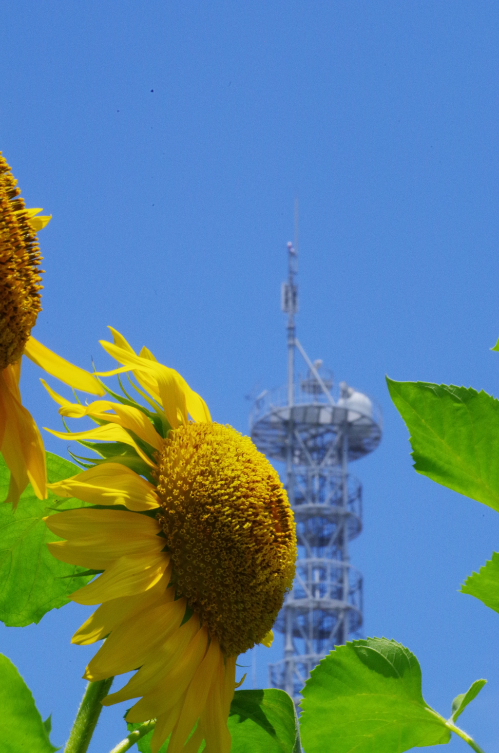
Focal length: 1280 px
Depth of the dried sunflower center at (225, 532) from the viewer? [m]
Looks like 0.838 meters.
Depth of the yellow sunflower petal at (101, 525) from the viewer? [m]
Looks like 0.778 meters.
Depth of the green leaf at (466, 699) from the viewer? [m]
Looks like 0.907 meters.
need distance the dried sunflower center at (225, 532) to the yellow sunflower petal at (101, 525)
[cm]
I'd say 9.7 centimeters.
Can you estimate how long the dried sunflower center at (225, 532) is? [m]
Somewhere around 0.150 meters.
